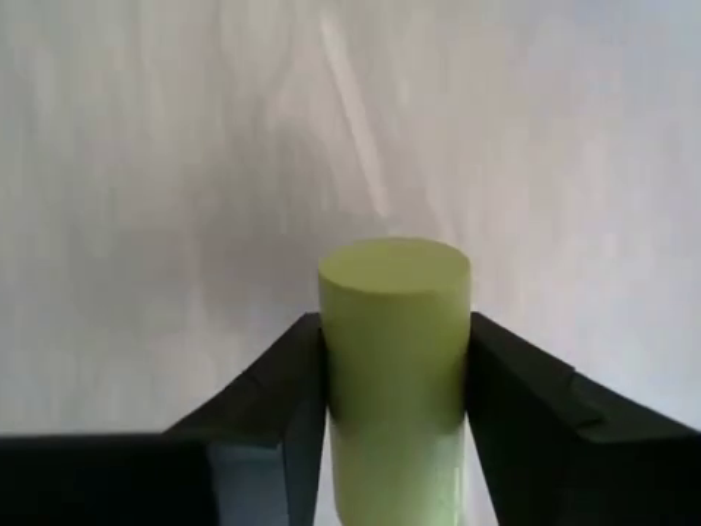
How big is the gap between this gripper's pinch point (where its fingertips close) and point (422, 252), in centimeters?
2.5

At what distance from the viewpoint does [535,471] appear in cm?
7.0

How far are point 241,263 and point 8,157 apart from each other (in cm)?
6.9

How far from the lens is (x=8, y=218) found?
0.423ft

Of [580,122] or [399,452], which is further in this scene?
[580,122]

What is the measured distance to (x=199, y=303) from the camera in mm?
142

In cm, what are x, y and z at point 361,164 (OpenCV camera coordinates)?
(0.3, -3.0, 14.4)

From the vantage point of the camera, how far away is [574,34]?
0.149 metres

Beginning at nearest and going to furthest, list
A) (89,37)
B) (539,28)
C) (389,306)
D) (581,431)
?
(581,431), (389,306), (89,37), (539,28)

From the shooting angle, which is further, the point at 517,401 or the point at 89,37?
the point at 89,37

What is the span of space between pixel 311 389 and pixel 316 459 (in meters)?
0.016

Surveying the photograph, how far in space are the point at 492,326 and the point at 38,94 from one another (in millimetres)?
130

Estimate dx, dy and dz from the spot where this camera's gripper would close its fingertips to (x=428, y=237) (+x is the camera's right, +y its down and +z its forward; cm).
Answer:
(1.6, -2.7, 4.2)

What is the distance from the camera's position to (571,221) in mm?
159

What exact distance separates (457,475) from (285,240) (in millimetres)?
80

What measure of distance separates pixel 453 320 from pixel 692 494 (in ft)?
0.150

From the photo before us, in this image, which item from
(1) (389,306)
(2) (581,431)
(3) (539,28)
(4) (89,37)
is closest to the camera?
(2) (581,431)

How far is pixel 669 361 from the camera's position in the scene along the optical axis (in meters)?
0.175

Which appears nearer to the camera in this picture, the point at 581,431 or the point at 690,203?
the point at 581,431

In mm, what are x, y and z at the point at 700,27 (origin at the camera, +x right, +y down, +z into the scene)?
(113, -76, 156)

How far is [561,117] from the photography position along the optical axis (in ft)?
0.500

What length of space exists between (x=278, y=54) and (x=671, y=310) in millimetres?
159

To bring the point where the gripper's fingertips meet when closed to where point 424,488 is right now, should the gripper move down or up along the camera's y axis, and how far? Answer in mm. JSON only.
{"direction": "down", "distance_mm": 24}

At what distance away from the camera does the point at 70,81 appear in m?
0.126

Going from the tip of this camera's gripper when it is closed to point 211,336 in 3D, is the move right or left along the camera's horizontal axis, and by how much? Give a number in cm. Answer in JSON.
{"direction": "left", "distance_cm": 5.1}

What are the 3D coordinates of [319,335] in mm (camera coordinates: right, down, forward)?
(-6, 14, 93)

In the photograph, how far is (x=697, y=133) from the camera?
0.162m
